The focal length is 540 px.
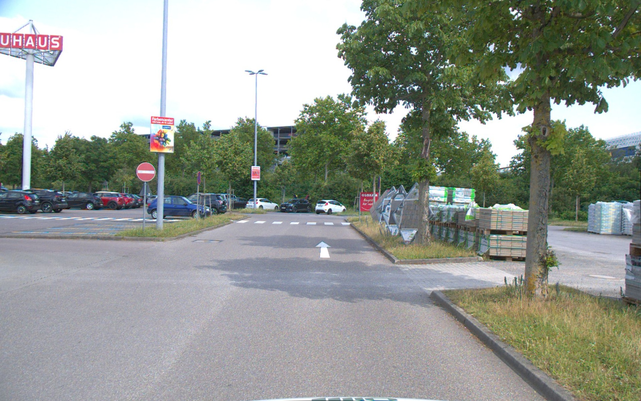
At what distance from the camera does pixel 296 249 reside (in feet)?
51.7

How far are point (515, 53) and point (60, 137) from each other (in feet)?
161

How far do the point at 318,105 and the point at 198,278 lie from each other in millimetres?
67644

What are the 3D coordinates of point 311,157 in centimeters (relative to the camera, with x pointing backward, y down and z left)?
(-7348, -517, 189)

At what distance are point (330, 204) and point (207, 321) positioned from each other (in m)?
48.9

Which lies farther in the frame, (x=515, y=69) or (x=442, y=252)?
(x=442, y=252)

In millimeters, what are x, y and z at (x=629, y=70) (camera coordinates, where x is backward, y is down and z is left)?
(-5985, -1347, -3372)

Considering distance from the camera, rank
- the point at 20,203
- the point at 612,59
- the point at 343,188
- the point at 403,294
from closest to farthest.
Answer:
the point at 612,59 < the point at 403,294 < the point at 20,203 < the point at 343,188

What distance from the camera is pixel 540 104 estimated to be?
700 cm

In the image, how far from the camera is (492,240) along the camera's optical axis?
12684 millimetres

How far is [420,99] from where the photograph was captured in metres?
14.8

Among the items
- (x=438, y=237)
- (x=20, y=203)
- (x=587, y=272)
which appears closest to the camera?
(x=587, y=272)

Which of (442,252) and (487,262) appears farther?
(442,252)

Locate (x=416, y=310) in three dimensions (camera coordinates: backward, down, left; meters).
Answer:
(-7.39, 1.47, -1.25)

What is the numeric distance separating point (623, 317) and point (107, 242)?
14.7 meters

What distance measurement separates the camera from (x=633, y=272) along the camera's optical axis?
7.22m

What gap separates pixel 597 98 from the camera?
25.2 ft

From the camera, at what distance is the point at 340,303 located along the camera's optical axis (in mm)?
7814

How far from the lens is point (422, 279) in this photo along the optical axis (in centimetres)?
1024

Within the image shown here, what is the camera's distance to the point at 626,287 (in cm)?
714

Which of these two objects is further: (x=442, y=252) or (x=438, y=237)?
(x=438, y=237)

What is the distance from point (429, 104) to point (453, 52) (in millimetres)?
6258

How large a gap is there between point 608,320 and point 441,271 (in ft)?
18.1
